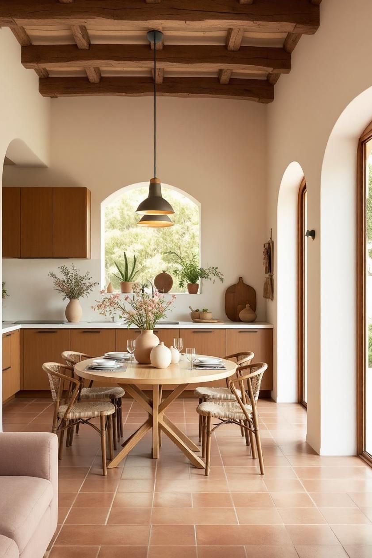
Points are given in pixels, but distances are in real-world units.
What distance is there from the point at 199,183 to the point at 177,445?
387cm

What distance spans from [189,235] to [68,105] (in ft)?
15.8

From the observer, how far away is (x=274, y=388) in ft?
21.6

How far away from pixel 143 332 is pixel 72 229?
269 centimetres

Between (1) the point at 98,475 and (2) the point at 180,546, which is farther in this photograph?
(1) the point at 98,475

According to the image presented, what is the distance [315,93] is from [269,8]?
856 millimetres

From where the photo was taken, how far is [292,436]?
5.00 metres

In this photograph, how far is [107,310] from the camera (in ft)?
21.4

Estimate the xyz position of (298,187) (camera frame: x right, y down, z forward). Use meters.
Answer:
(1.30, -1.06, 6.30)

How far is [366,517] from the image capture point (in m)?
3.27

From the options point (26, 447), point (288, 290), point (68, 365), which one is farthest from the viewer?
point (288, 290)

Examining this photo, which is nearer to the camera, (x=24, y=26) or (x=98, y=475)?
(x=98, y=475)

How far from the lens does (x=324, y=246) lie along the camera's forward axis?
4.47 m

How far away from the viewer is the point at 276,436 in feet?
16.3

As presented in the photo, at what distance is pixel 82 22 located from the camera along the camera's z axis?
4.76 metres

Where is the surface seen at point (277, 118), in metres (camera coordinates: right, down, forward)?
(1.08, -1.89, 6.40)

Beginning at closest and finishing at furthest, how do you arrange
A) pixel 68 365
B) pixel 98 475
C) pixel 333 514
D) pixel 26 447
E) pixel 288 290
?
pixel 26 447 → pixel 333 514 → pixel 98 475 → pixel 68 365 → pixel 288 290

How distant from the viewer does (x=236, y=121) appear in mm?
7128

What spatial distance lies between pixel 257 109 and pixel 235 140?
0.50 meters

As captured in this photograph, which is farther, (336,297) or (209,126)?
(209,126)

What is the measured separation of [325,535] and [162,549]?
0.91 meters

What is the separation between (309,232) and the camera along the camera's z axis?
474 cm

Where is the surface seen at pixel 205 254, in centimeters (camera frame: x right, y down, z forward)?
(25, -32, 716)
